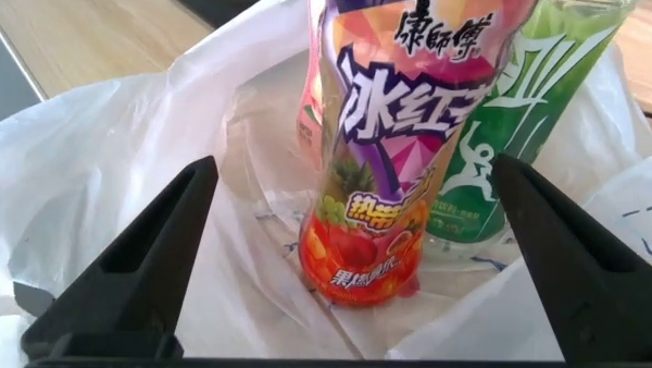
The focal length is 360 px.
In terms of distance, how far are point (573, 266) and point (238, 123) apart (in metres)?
0.218

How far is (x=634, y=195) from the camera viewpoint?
0.156 metres

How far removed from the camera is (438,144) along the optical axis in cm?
10.9

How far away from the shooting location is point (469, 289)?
0.188 m

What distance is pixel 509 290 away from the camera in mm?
142

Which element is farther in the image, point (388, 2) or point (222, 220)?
point (222, 220)

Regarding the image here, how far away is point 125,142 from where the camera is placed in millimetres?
173

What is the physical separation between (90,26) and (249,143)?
0.321m

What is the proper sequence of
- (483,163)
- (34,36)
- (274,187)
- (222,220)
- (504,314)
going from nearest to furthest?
(504,314) → (483,163) → (222,220) → (274,187) → (34,36)

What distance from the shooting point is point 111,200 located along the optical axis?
162 mm

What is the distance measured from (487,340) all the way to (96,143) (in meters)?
0.183

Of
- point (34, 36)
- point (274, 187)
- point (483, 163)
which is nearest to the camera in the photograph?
point (483, 163)

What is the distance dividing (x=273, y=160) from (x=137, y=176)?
9.7cm

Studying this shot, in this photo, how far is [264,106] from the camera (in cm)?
26.4

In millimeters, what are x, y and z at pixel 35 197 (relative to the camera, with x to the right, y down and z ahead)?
(-107, 5, 132)

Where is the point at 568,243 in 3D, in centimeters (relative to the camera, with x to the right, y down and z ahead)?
(5.7, 1.4, 8.3)

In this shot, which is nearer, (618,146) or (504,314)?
(504,314)

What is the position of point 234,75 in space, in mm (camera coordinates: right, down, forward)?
(-59, -69, 230)

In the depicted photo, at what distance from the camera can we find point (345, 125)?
11.3 centimetres

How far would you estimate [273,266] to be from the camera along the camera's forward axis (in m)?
0.193

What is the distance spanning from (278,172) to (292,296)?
3.72 inches

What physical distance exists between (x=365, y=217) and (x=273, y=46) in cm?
14.8

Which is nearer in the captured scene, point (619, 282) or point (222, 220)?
point (619, 282)
